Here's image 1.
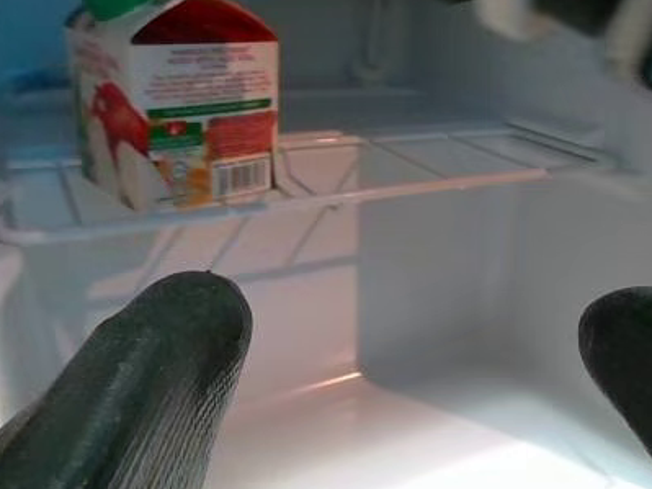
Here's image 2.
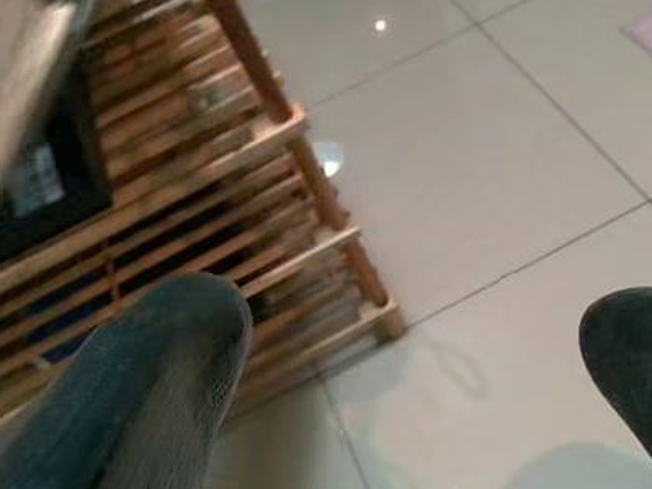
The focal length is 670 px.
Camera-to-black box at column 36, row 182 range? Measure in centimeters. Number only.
61.2
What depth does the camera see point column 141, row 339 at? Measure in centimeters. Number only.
7.6
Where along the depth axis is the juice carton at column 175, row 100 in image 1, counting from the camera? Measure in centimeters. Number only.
28.8
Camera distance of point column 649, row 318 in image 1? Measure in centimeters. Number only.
8.7
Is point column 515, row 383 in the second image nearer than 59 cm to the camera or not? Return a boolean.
False
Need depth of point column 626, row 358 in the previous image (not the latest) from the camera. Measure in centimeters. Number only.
9.2
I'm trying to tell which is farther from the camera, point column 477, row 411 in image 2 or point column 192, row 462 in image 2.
point column 477, row 411 in image 2
